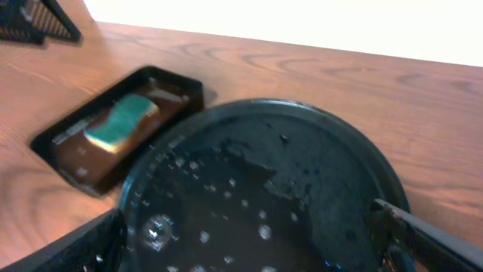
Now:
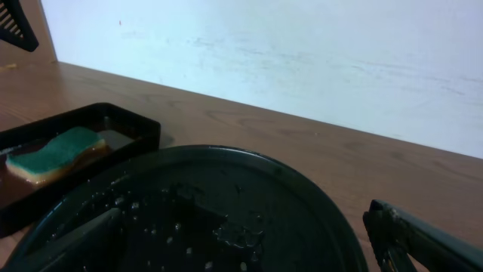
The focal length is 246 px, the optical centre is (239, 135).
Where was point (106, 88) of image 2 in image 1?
[144, 45]
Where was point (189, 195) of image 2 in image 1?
[239, 151]
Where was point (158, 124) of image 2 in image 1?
[200, 83]
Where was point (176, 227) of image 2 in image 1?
[231, 182]
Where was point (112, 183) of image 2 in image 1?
[172, 146]
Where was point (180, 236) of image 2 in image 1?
[235, 190]
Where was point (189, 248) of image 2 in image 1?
[244, 201]
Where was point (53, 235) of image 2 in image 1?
[139, 195]
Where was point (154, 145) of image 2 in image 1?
[199, 105]
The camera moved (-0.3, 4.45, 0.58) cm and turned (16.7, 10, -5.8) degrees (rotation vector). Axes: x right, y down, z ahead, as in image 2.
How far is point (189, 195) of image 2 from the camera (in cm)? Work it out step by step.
Match in image 1: (239, 151)
Lens distortion: small
Corrected for the turn = (239, 151) rotated by (-16.7, -10, 5.8) degrees = (188, 225)
Parallax in y = 225 - 195 = 30 px
Pixels from centre = 225 - 135 = 90 px
Depth = (focal length × move down - pixels from centre × move ahead) / parallax = (246 × 4.45 - 90 × 0.58) / 30 = (1094.7 - 52.2) / 30 = 1042.5 / 30 = 34.8 cm
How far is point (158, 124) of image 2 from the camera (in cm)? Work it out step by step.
Match in image 1: (200, 83)
Lens distortion: small
Corrected for the turn = (200, 83) rotated by (-16.7, -10, 5.8) degrees = (157, 149)
Parallax in y = 149 - 124 = 25 px
Pixels from centre = 149 - 135 = 14 px
Depth = (focal length × move down - pixels from centre × move ahead) / parallax = (246 × 4.45 - 14 × 0.58) / 25 = (1094.7 - 8.12) / 25 = 1086.58 / 25 = 43.5 cm
